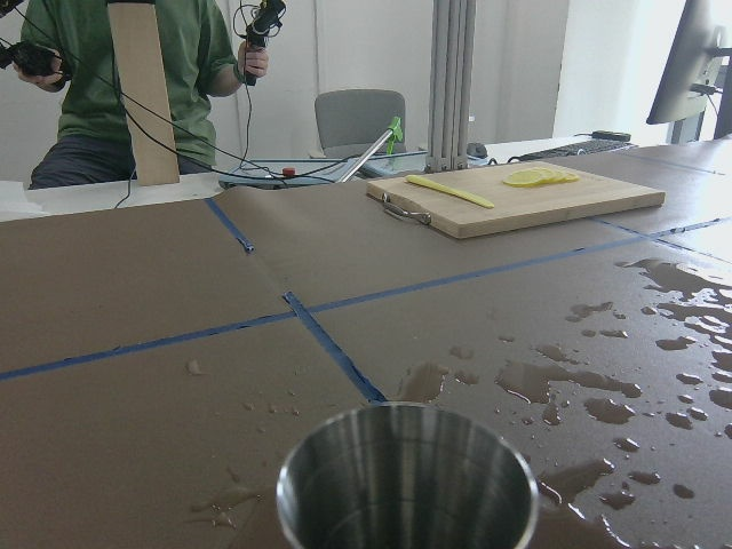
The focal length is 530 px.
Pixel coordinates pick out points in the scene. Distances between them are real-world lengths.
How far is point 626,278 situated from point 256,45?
4.068 feet

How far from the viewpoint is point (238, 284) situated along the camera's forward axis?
473 mm

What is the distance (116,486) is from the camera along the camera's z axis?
25.4cm

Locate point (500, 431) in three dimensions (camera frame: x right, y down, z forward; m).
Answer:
(0.072, 0.083, 0.287)

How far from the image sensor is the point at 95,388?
1.079ft

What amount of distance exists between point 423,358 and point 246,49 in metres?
1.33

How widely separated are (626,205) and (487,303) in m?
0.35

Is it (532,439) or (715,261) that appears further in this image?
(715,261)

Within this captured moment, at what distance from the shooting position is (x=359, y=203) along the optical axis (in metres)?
0.72

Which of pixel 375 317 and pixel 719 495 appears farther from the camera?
pixel 375 317

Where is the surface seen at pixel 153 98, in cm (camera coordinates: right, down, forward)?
(-48.4, -40.7, 121.1)

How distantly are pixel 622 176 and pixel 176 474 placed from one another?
824mm

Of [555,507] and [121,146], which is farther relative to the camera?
[121,146]

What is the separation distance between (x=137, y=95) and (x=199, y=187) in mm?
238

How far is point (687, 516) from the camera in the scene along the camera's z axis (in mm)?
234

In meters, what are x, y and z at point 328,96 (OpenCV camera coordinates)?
(-0.169, -0.812, 2.387)

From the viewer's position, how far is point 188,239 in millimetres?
586

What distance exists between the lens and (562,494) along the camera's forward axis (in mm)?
247

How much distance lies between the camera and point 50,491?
25.1cm

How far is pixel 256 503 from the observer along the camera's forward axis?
0.800 ft

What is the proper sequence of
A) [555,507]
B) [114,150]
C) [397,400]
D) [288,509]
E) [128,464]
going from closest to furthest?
[288,509], [555,507], [128,464], [397,400], [114,150]

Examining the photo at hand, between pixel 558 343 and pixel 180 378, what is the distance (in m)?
0.26

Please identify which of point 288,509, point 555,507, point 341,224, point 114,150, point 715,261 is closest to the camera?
point 288,509
